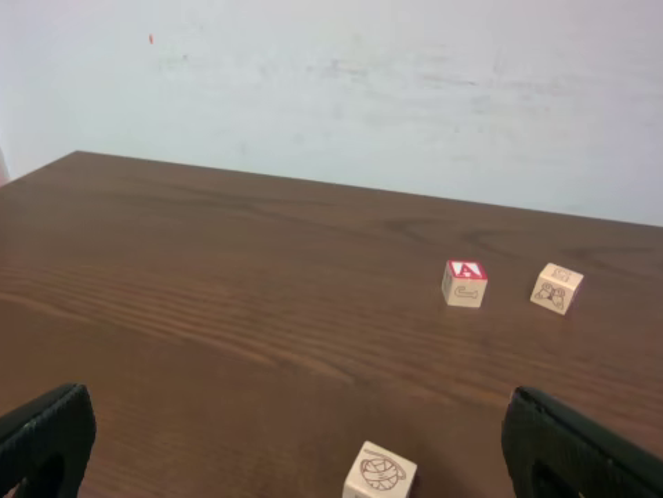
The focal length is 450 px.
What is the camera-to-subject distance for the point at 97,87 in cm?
66.3

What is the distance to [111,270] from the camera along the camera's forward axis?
424mm

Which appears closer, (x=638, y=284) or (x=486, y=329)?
(x=486, y=329)

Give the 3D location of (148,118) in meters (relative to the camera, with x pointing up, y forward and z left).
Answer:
(0.201, 0.672, 0.284)

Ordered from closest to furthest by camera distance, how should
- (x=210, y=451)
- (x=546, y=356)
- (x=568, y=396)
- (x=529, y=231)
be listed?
(x=210, y=451)
(x=568, y=396)
(x=546, y=356)
(x=529, y=231)

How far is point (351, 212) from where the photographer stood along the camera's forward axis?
564mm

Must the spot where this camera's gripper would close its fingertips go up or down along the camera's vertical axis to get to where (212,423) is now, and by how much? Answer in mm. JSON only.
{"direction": "down", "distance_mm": 81}

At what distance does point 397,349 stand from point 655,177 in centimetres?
44.3

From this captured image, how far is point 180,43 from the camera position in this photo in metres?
0.609

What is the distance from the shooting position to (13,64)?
67.1 centimetres

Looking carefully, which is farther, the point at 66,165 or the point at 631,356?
the point at 66,165

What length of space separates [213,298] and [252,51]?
0.367 metres

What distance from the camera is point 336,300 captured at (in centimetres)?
41.1

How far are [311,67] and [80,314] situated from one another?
0.417 m

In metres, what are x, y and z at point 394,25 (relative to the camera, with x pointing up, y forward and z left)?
(0.271, 0.551, -0.075)

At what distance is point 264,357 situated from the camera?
34.3 centimetres

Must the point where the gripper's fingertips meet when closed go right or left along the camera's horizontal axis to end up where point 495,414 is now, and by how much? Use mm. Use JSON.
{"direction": "right", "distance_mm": 120}

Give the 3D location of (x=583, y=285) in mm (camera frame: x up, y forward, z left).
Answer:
(-36, 457, -244)

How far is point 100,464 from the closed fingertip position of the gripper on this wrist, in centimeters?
23.0

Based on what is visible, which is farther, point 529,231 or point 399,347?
point 529,231

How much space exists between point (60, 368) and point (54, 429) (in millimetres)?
288

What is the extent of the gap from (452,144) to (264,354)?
401 mm

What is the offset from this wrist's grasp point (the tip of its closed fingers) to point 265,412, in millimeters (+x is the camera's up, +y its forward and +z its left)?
(-77, 206, 36)

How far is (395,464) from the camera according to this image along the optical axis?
0.798 feet

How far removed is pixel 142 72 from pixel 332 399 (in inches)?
22.09

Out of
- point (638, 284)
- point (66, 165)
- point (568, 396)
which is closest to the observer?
point (568, 396)

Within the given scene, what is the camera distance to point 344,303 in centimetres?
40.7
